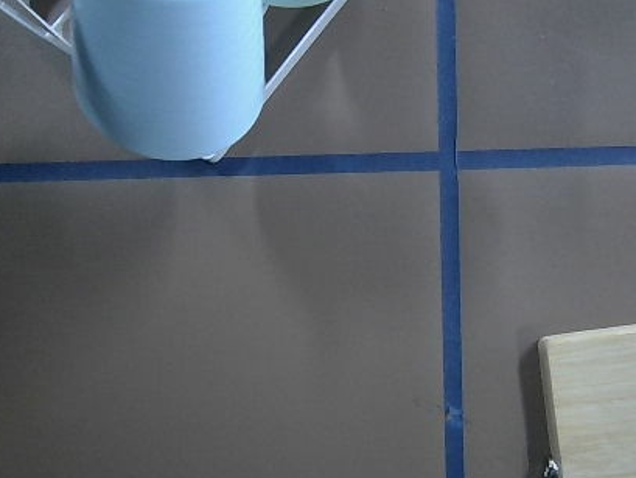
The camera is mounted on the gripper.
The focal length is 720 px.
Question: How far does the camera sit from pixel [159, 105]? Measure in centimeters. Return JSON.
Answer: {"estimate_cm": 26.5}

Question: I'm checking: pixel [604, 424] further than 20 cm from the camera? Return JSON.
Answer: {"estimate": true}

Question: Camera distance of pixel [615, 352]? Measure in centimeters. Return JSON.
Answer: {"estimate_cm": 35.3}

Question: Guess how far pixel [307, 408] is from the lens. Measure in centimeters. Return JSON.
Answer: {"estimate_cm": 37.6}

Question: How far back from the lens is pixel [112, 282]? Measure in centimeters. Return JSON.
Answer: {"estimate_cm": 38.8}

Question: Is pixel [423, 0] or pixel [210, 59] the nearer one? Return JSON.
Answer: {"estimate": "pixel [210, 59]"}

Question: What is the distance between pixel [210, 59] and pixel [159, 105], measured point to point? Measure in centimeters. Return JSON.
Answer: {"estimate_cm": 2.6}

